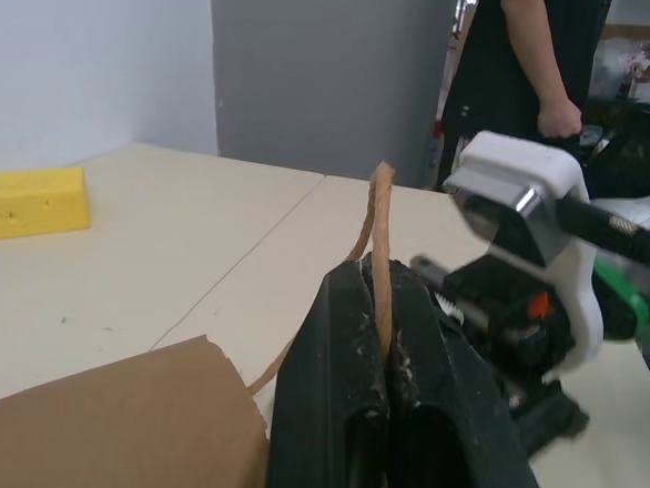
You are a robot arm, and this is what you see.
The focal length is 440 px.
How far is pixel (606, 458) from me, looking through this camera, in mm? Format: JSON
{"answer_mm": 276}

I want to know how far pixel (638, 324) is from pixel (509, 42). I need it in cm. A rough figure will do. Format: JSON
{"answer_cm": 90}

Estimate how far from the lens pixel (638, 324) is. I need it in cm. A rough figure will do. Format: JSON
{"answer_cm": 18}

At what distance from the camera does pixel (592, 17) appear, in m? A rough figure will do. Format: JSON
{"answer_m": 0.88}

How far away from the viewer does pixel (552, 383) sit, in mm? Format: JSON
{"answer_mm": 198}

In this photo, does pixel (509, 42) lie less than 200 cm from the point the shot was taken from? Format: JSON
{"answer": true}

